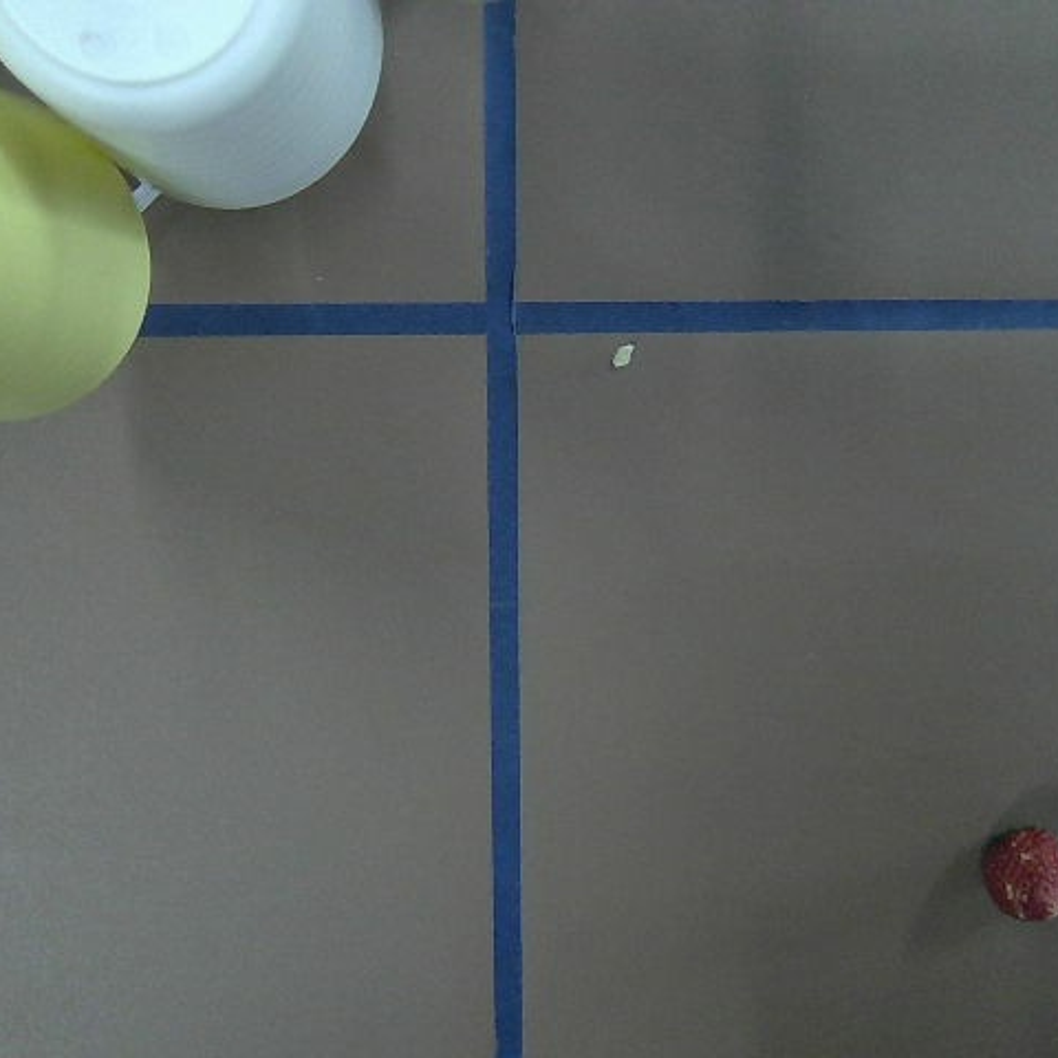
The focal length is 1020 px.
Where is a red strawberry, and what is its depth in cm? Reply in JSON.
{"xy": [1032, 876], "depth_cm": 34.0}
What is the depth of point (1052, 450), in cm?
34.5
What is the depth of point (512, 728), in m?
0.34
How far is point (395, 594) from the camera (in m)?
0.34
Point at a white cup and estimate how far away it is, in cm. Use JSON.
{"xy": [225, 100], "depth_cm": 17.0}
